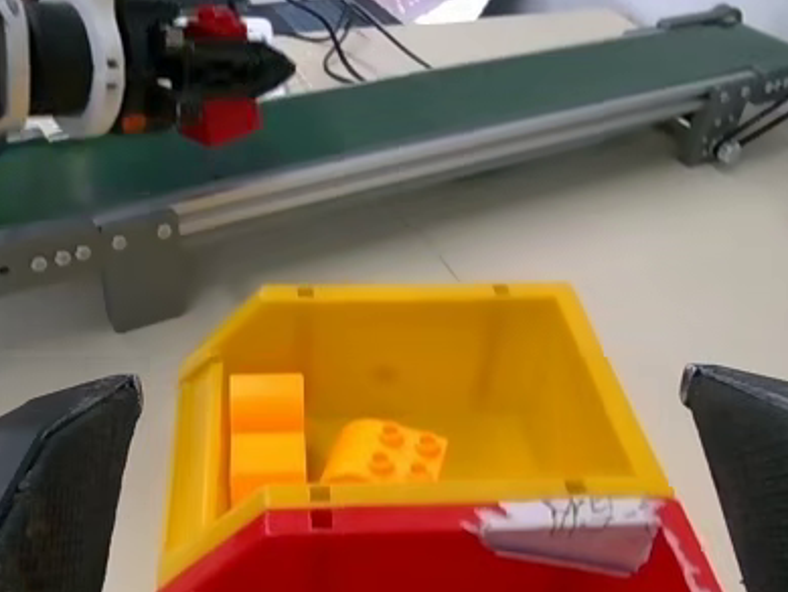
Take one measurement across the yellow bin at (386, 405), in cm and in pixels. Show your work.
Actual size ~ 17.8 cm
Opposite edges: (175, 442), (610, 367)
Size in the image = sqrt((610 - 175)**2 + (442 - 367)**2) = 441 px
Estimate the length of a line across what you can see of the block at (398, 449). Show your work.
Actual size ~ 4.8 cm
Opposite edges: (330, 451), (445, 449)
Size in the image = sqrt((445 - 330)**2 + (451 - 449)**2) = 115 px
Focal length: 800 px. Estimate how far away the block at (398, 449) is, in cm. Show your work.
Depth = focal length * actual size / size in the image = 800 * 4.8 / 115 = 33.4 cm
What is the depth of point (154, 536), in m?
0.333
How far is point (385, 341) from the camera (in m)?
0.360
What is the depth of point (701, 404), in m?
0.100
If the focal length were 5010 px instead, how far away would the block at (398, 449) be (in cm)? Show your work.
Depth = focal length * actual size / size in the image = 5010 * 4.8 / 115 = 209.1 cm
